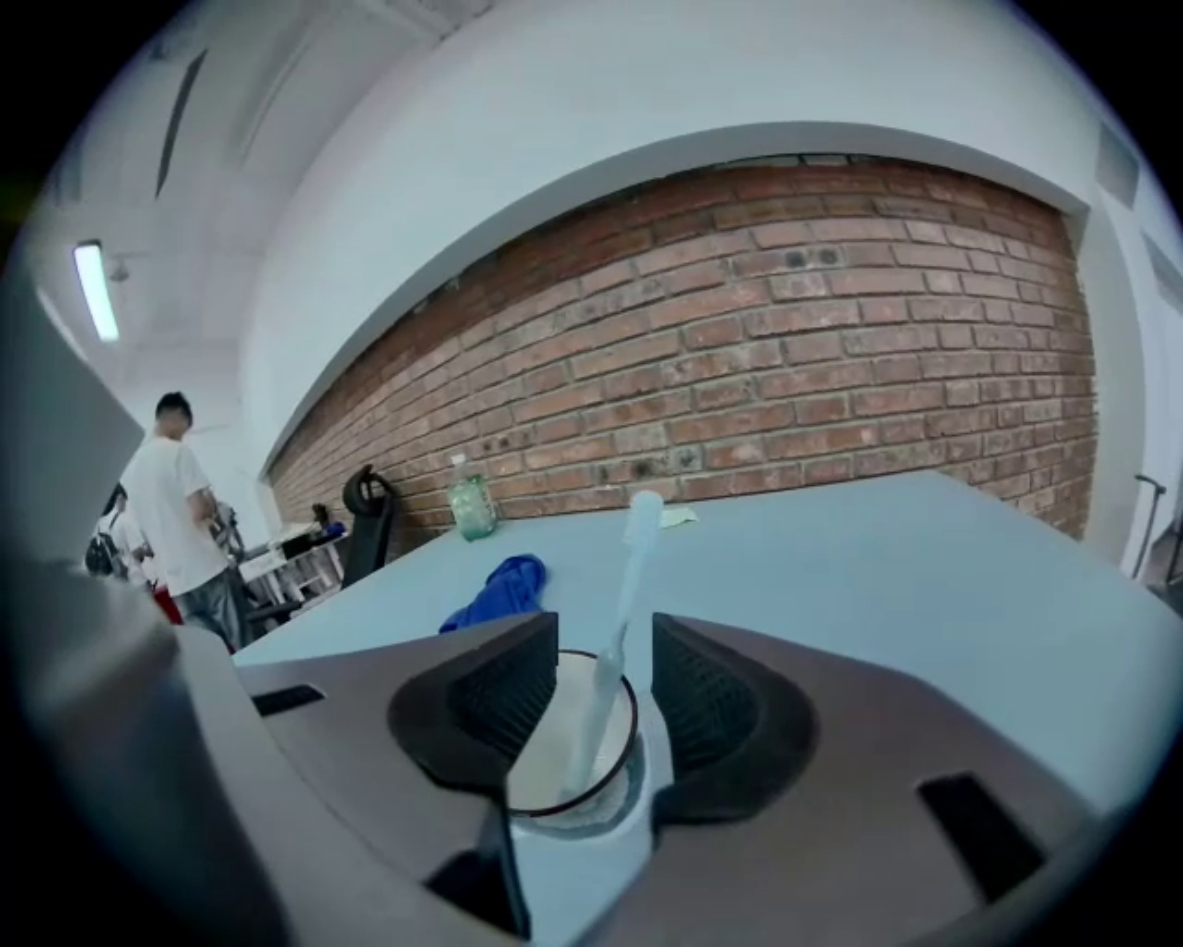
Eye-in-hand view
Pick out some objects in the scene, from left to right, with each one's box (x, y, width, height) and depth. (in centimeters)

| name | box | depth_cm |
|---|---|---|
| black office chair | [342, 464, 54, 124] | 75.4 |
| blue cloth | [440, 555, 107, 78] | 33.5 |
| clear green bottle | [447, 453, 50, 89] | 61.7 |

